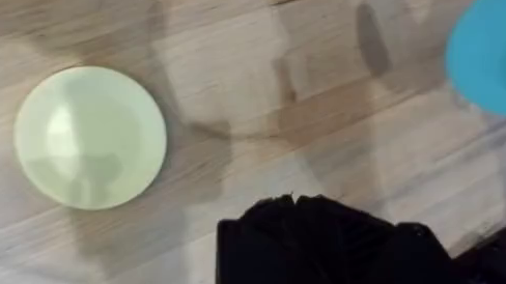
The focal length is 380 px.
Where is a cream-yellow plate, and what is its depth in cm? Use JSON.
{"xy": [90, 138], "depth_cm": 30.4}
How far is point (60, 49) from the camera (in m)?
0.283
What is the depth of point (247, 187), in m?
0.374
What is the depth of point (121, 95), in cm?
30.2
